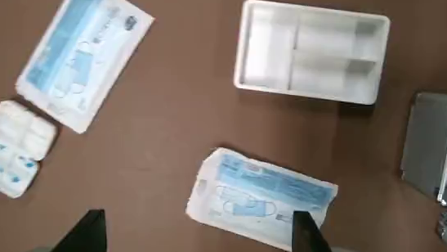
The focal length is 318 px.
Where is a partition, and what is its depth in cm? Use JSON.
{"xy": [311, 53], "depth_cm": 54.5}
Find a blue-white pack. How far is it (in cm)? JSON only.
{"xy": [259, 196], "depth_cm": 56.0}
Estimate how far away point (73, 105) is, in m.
0.565
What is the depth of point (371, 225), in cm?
57.4
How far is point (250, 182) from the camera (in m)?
0.558
